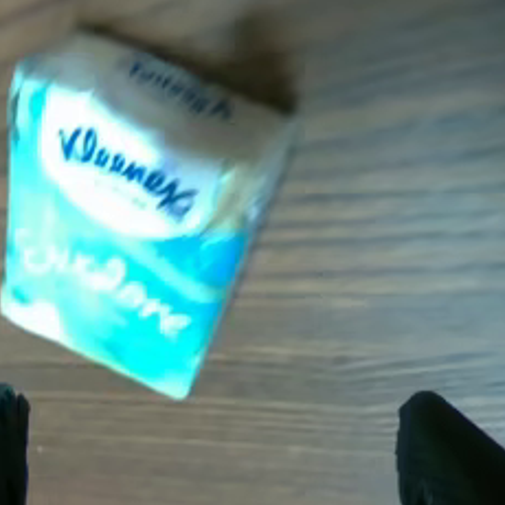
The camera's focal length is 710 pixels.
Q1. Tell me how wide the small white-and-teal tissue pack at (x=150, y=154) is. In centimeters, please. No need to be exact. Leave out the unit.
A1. 5

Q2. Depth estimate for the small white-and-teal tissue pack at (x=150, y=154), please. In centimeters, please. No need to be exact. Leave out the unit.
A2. 13

